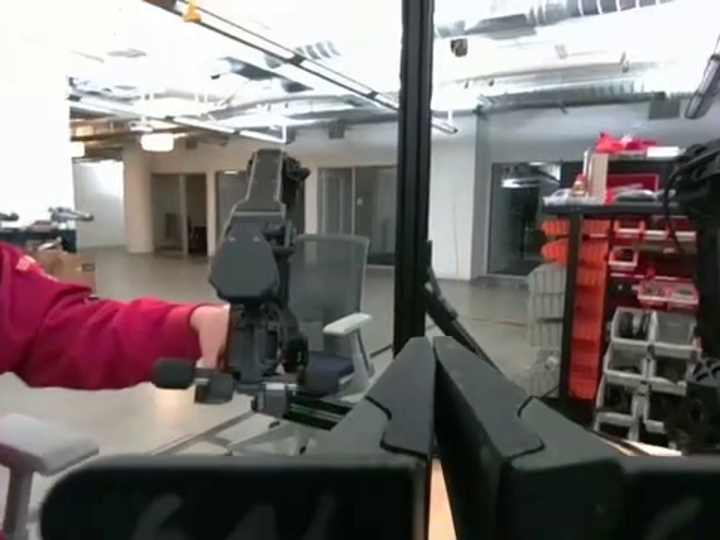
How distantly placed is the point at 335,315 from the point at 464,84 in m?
3.700

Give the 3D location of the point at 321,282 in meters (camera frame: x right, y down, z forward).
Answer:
(-0.187, 0.064, 2.421)

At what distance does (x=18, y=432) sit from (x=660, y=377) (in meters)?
2.082

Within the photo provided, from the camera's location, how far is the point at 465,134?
554.6 centimetres

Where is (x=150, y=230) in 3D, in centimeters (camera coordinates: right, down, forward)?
(-242.6, -46.2, 571.7)

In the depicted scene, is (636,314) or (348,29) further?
(348,29)

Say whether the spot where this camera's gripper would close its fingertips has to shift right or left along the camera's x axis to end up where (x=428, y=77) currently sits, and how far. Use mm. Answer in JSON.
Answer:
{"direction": "right", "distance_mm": 72}

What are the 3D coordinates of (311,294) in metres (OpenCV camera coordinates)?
(-0.241, 0.125, 2.445)

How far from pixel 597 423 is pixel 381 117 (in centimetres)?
418.2

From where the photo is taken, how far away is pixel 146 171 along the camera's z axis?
566.9 centimetres

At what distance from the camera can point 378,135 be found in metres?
5.427

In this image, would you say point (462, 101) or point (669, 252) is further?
point (462, 101)

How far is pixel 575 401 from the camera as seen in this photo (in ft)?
8.190

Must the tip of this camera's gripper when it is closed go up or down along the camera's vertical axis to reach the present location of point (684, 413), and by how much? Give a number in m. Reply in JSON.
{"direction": "down", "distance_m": 0.139}

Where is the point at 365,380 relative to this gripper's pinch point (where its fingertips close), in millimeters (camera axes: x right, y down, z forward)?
(11, 482, 2088)

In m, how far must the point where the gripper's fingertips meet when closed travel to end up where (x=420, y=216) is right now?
0.539

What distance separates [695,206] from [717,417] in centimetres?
22.3

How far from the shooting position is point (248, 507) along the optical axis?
1.39 inches

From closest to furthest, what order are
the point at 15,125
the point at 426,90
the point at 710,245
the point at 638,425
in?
the point at 710,245 → the point at 426,90 → the point at 638,425 → the point at 15,125

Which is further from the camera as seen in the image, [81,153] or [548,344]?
[81,153]

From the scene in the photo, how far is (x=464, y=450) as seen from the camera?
76 millimetres

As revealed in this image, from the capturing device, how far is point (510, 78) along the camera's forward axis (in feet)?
16.016

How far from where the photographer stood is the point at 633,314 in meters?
1.968

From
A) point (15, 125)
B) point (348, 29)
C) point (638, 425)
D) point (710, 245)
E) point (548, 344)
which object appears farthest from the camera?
point (15, 125)

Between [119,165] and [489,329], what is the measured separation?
4.422 m

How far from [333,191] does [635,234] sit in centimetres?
398.3

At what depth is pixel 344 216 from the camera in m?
5.589
